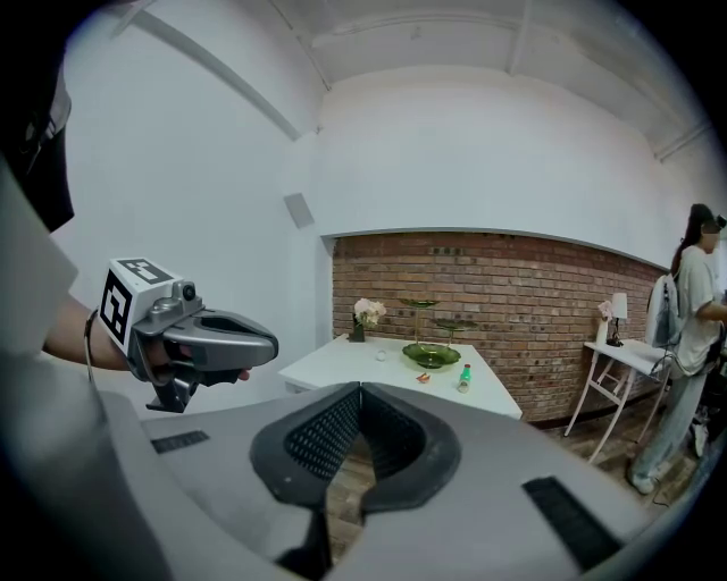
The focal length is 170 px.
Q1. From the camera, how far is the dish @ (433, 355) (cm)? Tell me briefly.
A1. 72.3cm.

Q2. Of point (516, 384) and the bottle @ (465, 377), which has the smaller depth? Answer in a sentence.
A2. The bottle @ (465, 377) is in front.

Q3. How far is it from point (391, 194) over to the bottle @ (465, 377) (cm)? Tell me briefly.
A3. approx 100.9cm

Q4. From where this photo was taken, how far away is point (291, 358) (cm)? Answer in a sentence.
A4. It's 106.3cm away.

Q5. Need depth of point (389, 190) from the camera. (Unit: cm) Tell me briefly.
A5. Maybe 94.5cm.

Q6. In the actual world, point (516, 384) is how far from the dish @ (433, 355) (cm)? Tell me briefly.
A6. Approximately 82.6cm.

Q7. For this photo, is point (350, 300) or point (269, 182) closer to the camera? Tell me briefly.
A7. Should be point (269, 182).

